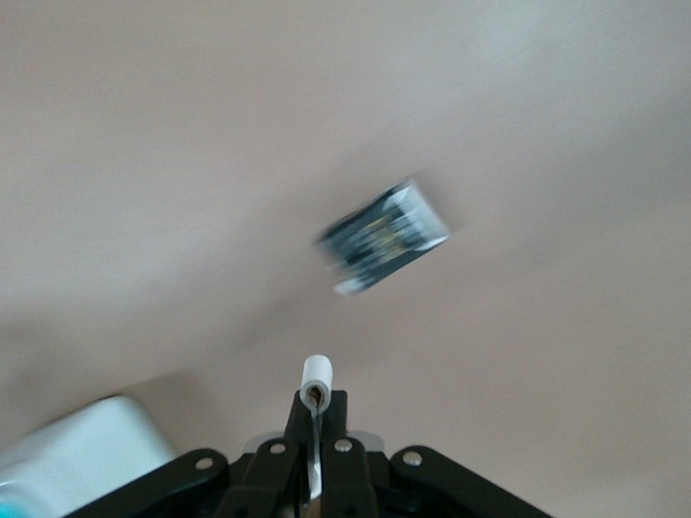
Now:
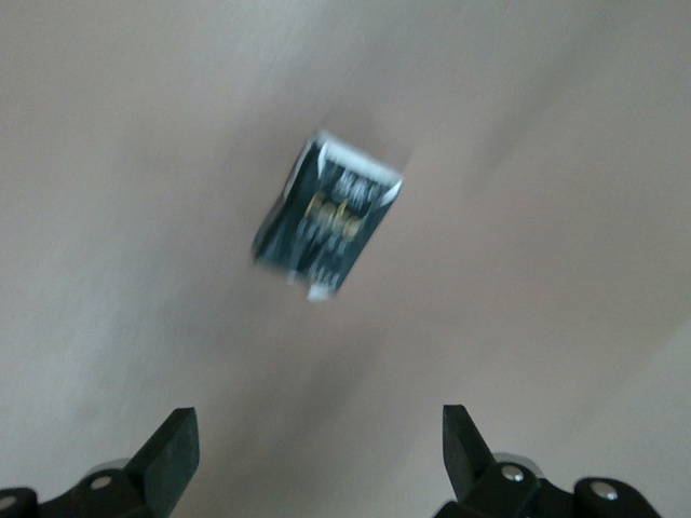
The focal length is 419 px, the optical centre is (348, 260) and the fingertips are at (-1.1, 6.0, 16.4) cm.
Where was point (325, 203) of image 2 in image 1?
[381, 228]
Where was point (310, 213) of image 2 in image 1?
[366, 230]
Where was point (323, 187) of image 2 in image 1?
[385, 217]
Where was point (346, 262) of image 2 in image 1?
[378, 274]
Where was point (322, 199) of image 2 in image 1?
[380, 224]
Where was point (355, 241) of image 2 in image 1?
[390, 263]
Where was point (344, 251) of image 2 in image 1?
[380, 267]
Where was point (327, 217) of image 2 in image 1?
[378, 238]
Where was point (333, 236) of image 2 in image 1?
[377, 253]
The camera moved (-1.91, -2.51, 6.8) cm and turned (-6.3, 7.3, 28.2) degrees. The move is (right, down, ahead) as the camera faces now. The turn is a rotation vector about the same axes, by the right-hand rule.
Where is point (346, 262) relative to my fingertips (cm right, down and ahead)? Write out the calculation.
Same point in image 1: (378, 274)
Lens distortion: small
Corrected for the turn = (378, 274) rotated by (6.3, -7.3, -28.2) degrees = (319, 227)
Shift in y = 227 - 262 = -35 px
Pixels from centre = 227 - 260 = -33 px
Depth = (focal length * move down - pixels from centre * move ahead) / shift = (419 * (-2.51) - (-33) * 6.8) / (-35) = (-1051.69 - (-224.4)) / (-35) = -827.29 / (-35) = 23.6 cm
Right of the camera = (x - centre x) * depth / focal length = (346 - 348) * 23.6 / 419 = -0.1 cm
Down from the camera = (y - centre y) * depth / focal length = (262 - 260) * 23.6 / 419 = 0.1 cm
From the fingertips = (right, down, depth) - fingertips = (-0.1, 0.1, 23.6) - (-1.1, 6.0, 16.4) = (1.0, -5.9, 7.2) cm
Between the fingers? no
